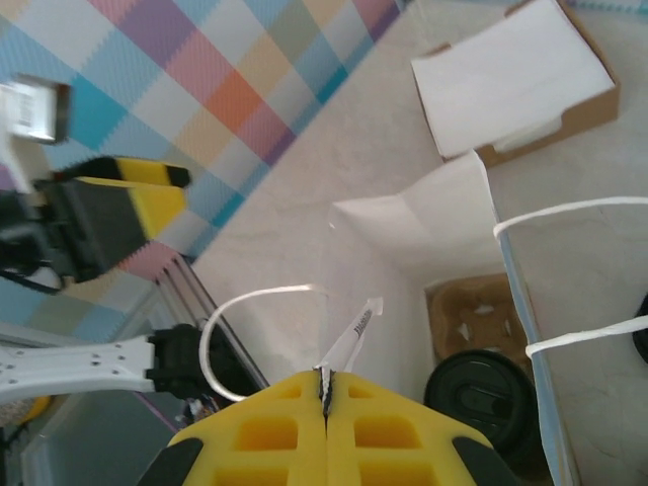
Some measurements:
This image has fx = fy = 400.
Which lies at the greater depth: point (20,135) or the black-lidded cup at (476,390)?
The black-lidded cup at (476,390).
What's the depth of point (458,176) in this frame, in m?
0.269 m.
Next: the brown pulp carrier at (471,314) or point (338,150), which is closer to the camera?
The brown pulp carrier at (471,314).
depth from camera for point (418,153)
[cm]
61.7 cm.
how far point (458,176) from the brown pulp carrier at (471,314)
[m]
0.258 m.
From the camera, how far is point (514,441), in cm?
29.0 cm.
